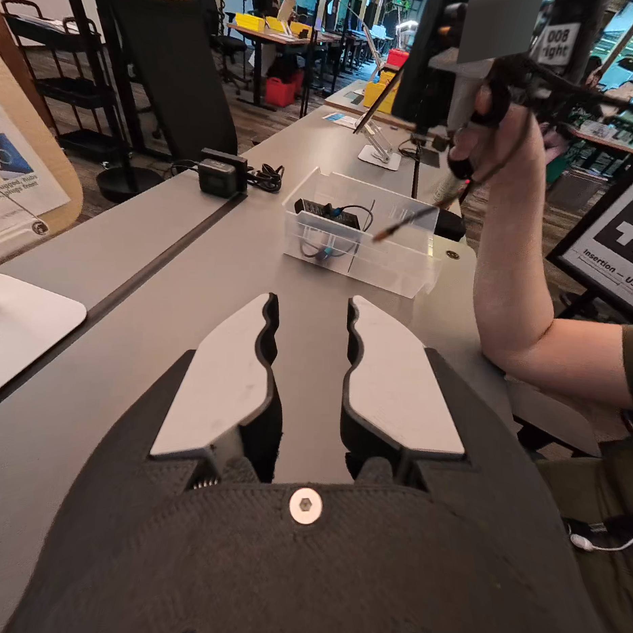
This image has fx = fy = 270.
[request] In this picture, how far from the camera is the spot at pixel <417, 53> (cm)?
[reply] 25.8
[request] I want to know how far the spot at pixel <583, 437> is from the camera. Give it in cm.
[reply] 53.4
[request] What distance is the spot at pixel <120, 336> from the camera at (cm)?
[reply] 34.7
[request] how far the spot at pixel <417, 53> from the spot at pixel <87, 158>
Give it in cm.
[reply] 263.7
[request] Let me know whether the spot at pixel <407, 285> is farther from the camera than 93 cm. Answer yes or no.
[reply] no
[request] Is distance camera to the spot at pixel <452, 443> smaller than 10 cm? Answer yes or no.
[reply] yes
